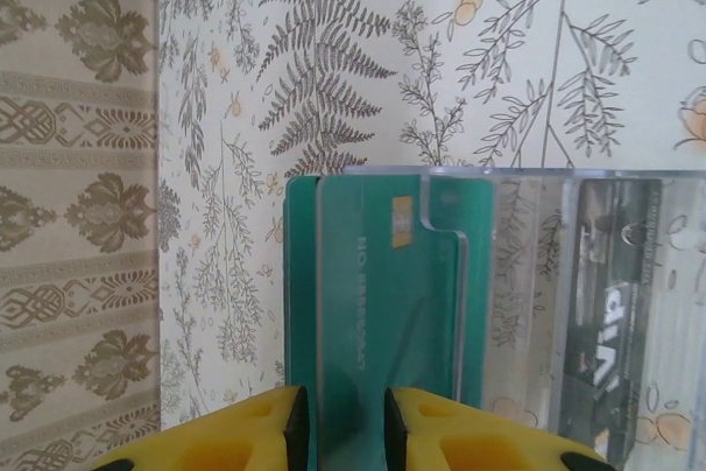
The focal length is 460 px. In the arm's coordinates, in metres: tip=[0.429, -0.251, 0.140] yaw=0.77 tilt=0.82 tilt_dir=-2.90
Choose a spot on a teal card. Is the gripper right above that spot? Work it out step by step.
Teal card: at (362, 300)
Spot straight below the gripper: (352, 404)
Error right in the image: about 0.001 m
Error up in the image: about 0.023 m
Image right, in the arm's axes = (cos(yaw), sin(yaw)) = (cos(0.77), sin(0.77)) = (0.718, 0.696)
Image up, in the arm's axes = (-sin(yaw), cos(yaw)) = (-0.696, 0.718)
Move = error right * image right + error up * image up = 0.001 * (0.718, 0.696) + 0.023 * (-0.696, 0.718) = (-0.015, 0.017) m
Goal = tip + move = (0.429, -0.251) + (-0.015, 0.017) = (0.414, -0.234) m
Length of the move = sqrt((-0.015)^2 + 0.017^2) = 0.023 m
Lined up (within 0.02 m)? 0.023 >= 0.02, so no
